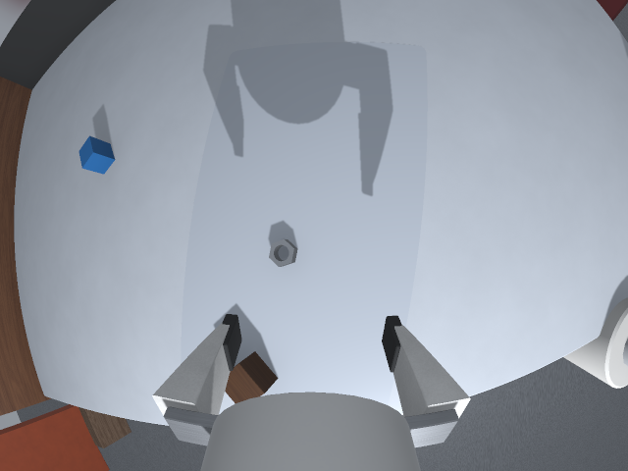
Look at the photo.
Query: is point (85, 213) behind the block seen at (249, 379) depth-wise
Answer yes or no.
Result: yes
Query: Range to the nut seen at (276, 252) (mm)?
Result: approx. 226 millimetres
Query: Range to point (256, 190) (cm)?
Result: approx. 24 centimetres
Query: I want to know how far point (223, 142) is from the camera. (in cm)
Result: approx. 25 centimetres
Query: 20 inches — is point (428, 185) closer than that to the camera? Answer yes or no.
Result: yes
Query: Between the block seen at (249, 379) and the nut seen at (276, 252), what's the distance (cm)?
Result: approx. 10 centimetres
